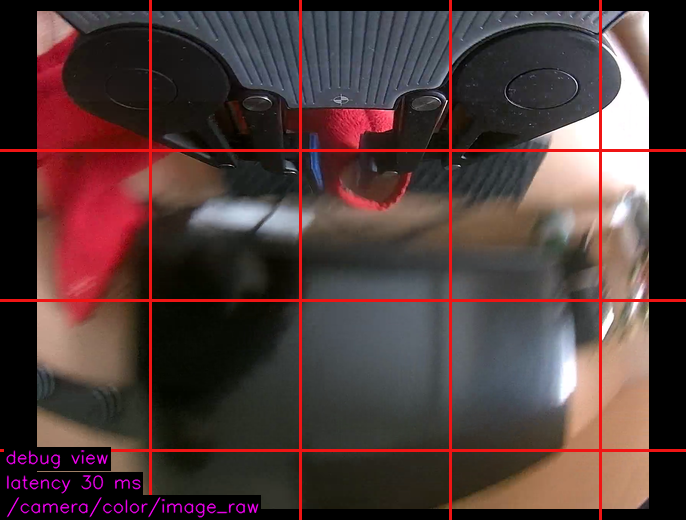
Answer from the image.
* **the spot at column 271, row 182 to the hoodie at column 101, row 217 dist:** 214 millimeters
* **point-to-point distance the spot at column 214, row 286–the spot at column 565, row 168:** 508 millimeters
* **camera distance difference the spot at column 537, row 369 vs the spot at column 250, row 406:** 83 millimeters
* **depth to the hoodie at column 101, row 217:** 243 millimeters
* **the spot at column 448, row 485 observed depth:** 267 millimeters
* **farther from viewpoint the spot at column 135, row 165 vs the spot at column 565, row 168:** the spot at column 565, row 168
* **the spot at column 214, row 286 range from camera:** 294 millimeters
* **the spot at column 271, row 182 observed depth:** 304 millimeters
